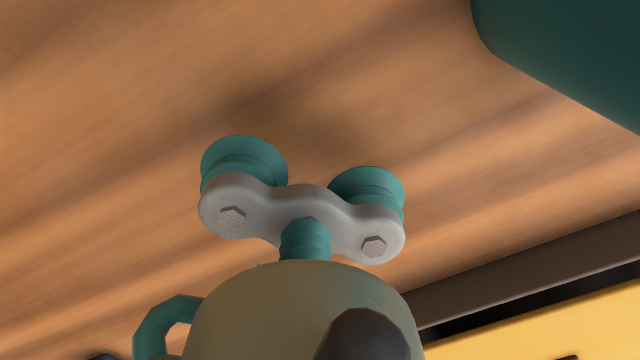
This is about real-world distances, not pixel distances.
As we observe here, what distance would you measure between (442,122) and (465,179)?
0.035m

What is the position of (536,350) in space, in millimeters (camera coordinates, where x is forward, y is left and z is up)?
(194, -123, -97)

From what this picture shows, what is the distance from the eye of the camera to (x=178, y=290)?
0.681 feet

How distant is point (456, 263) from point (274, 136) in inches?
5.19

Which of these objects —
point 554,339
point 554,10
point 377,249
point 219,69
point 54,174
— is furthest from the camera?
point 554,339

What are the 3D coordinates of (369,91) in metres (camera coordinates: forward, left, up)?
(0.143, -0.021, 0.037)

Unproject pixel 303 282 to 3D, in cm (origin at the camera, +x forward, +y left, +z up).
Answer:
(6.3, 0.3, -1.9)

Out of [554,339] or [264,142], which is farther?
[554,339]

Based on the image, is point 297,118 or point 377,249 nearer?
point 377,249

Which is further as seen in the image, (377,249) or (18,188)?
(18,188)

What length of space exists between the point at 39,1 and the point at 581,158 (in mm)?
235

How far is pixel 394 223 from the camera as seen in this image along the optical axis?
0.371 ft

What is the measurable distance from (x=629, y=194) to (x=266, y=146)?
18.9 centimetres

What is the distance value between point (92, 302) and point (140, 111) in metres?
0.140

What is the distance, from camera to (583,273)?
0.172 m

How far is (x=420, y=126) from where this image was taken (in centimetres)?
15.2

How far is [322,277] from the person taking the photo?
2.52 inches

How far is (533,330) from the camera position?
183 millimetres

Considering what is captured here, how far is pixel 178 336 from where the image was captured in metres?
0.234

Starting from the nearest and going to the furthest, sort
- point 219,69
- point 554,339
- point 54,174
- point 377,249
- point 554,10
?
point 554,10 < point 377,249 < point 219,69 < point 54,174 < point 554,339

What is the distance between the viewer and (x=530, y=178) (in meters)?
0.170

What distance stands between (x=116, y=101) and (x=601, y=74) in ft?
0.526

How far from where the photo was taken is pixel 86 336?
23.0 cm
